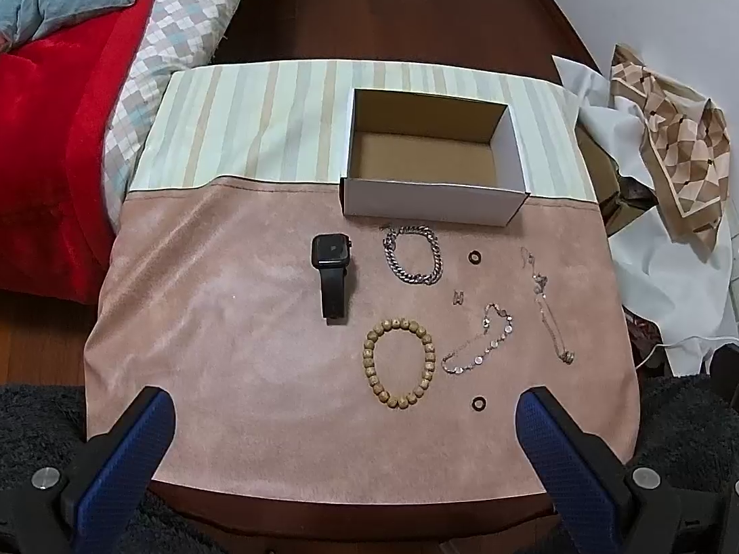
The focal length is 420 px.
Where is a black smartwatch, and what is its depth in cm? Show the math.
Position in the image: (330, 250)
Edge pixels: (327, 318), (331, 234)
Span in pixels = √((331 - 327)² + (318 - 234)²) = 84 px
True span ≈ 7.6 cm
Depth = focal length × true span / span in pixels = 420 × 7.6 / 84 = 38.0 cm
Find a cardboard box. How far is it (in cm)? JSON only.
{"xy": [425, 158], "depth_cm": 46.0}
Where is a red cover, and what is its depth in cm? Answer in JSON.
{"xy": [7, 210], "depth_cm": 43.7}
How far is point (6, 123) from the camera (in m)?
0.421
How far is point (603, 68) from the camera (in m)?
1.042
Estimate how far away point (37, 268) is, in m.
0.538
